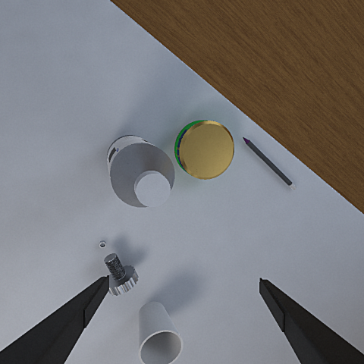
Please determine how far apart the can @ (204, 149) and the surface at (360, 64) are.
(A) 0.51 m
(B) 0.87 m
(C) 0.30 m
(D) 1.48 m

D

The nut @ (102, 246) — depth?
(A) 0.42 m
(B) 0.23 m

A

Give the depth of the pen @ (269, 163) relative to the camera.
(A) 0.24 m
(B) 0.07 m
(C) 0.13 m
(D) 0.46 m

D

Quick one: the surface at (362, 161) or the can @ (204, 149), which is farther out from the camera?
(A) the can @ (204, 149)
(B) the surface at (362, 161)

B

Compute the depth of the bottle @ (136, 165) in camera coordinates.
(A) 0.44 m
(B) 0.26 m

B

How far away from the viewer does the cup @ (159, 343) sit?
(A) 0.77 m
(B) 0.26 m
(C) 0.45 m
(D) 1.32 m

C

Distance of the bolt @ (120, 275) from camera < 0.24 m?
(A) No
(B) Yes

A

